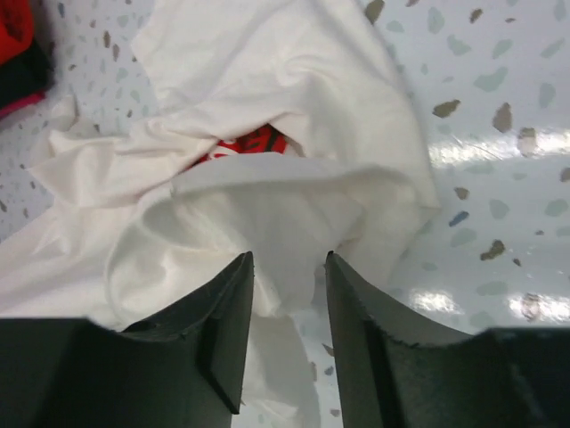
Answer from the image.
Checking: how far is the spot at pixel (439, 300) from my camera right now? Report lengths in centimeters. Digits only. 28
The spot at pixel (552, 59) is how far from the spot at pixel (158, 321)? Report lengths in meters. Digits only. 0.29
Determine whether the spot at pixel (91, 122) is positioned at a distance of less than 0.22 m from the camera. No.
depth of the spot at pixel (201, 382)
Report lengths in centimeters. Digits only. 7
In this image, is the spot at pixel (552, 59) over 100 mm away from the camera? Yes.
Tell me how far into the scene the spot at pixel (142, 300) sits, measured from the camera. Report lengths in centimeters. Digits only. 28
